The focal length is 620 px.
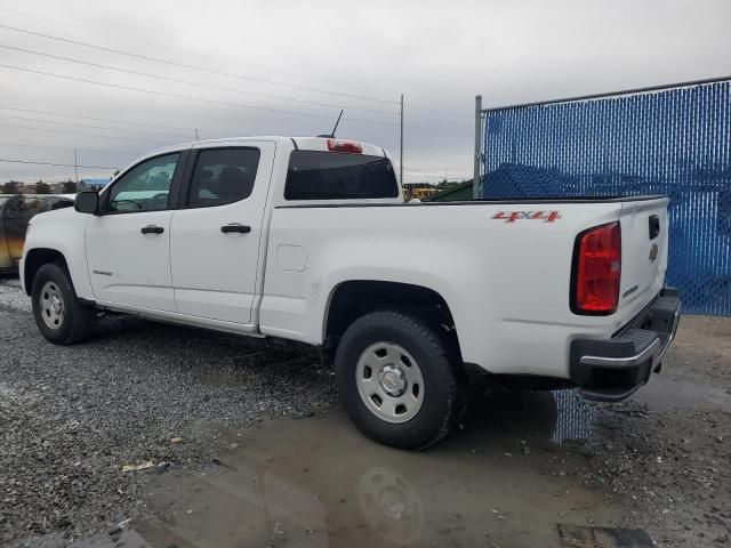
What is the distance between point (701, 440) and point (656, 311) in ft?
2.95

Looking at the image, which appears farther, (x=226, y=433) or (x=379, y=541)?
(x=226, y=433)

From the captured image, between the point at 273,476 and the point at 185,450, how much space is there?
2.21 feet

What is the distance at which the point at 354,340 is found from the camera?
3.82 m

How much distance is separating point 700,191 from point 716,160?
14.3 inches

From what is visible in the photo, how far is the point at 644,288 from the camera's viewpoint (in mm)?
3666

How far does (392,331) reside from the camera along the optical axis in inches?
143

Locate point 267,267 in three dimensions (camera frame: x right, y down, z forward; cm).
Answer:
(-68, -4, 427)

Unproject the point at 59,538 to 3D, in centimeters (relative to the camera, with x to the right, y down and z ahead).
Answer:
(-143, 124, 288)

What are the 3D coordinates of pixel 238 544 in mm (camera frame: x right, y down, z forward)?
(-590, 1251, 2852)

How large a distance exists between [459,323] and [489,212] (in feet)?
2.05

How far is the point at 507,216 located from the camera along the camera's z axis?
10.4ft

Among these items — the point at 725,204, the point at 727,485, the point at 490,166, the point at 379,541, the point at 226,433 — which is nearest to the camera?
the point at 379,541

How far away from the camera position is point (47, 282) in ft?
20.5

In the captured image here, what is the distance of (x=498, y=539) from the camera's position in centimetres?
289

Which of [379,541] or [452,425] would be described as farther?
[452,425]

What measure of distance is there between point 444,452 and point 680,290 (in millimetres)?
4702

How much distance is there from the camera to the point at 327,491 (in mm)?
3342

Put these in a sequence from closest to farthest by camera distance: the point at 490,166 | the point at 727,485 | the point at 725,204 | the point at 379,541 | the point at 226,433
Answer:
the point at 379,541, the point at 727,485, the point at 226,433, the point at 725,204, the point at 490,166

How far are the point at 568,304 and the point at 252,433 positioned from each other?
7.36 feet

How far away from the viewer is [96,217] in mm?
5660

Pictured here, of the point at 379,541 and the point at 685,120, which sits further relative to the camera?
the point at 685,120

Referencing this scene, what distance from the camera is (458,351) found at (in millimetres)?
3670
